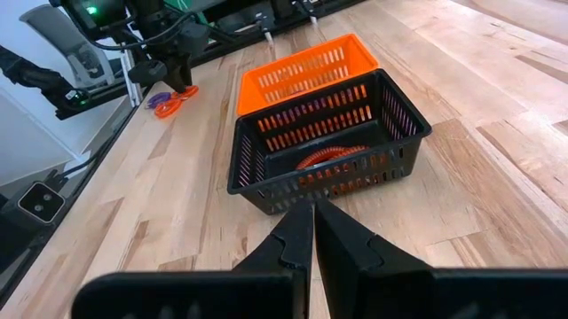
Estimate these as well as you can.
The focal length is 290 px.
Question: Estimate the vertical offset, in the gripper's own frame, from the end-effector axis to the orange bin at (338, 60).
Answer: 46 millimeters up

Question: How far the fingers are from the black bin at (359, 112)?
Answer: ~210 millimeters

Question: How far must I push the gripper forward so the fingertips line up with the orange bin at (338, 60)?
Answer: ~302 millimeters

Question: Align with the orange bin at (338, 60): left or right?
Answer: right

